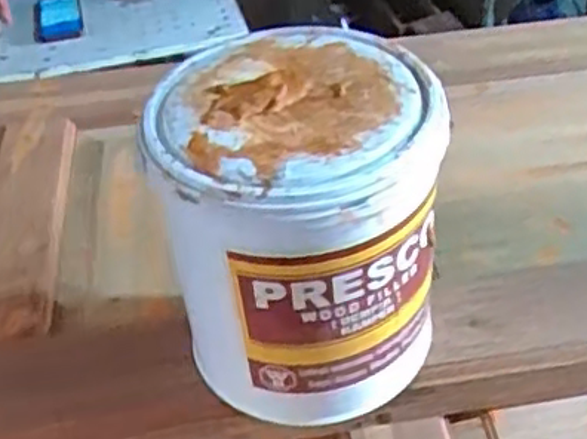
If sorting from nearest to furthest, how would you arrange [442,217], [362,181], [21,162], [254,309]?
[362,181] < [254,309] < [442,217] < [21,162]

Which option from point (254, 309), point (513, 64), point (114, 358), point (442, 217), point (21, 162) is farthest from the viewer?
point (513, 64)

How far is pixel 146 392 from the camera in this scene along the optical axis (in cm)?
60.6

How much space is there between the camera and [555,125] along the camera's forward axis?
0.913 meters

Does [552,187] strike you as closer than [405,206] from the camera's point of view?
No

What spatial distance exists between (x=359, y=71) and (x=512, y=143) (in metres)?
0.434

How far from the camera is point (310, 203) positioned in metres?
0.437

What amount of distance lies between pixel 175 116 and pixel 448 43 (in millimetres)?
621

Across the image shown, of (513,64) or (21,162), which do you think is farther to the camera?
(513,64)

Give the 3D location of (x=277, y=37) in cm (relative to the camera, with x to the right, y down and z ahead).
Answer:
(-1.0, -12.3, 55.7)

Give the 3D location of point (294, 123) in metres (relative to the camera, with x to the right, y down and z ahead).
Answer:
(0.001, -0.055, 0.476)

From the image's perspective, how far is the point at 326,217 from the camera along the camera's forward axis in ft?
1.451

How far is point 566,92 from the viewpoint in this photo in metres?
0.976

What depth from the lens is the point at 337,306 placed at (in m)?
0.493

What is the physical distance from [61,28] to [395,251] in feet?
3.693

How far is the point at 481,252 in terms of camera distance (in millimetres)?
742

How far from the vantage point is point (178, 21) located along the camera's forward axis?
1.524 metres

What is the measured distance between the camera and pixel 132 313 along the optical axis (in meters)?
0.691

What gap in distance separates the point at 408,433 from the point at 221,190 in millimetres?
269

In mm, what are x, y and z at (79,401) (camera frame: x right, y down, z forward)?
(-152, 129, 608)

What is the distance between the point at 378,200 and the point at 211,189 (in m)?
0.090

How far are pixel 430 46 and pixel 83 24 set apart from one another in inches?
27.55

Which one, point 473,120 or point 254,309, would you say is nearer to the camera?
point 254,309
